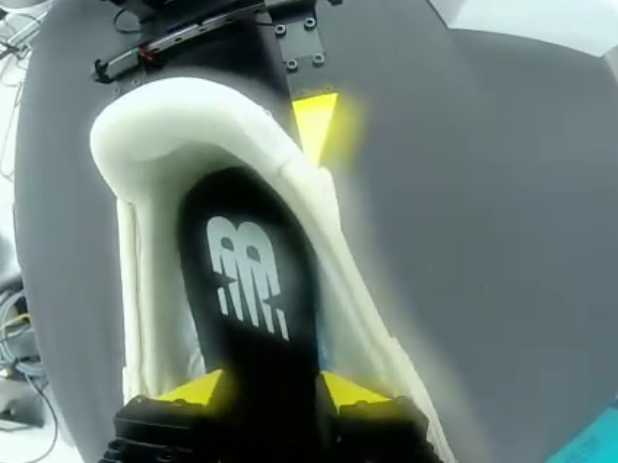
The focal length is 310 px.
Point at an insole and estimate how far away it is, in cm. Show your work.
Location: (249, 275)
Opposite edges: (202, 348), (316, 330)
Apparent span = sqrt((316 - 202)^2 + (348 - 330)^2) = 115 px
Actual span: about 5.0 cm
Depth = focal length * actual span / apparent span = 310 * 5.0 / 115 = 13.5 cm
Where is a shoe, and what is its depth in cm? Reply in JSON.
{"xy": [230, 228], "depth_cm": 12.8}
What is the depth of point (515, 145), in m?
0.161
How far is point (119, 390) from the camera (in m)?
0.179
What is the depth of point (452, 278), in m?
0.166
